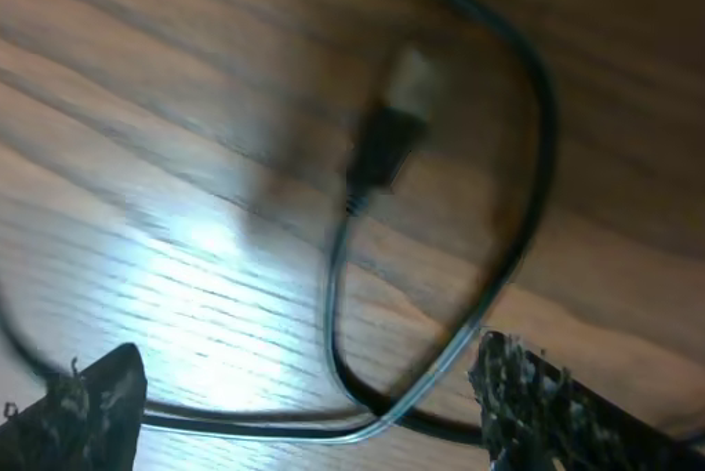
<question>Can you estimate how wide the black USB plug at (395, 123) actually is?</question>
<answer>1.5 cm</answer>
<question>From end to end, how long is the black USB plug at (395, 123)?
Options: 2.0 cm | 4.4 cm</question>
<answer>4.4 cm</answer>
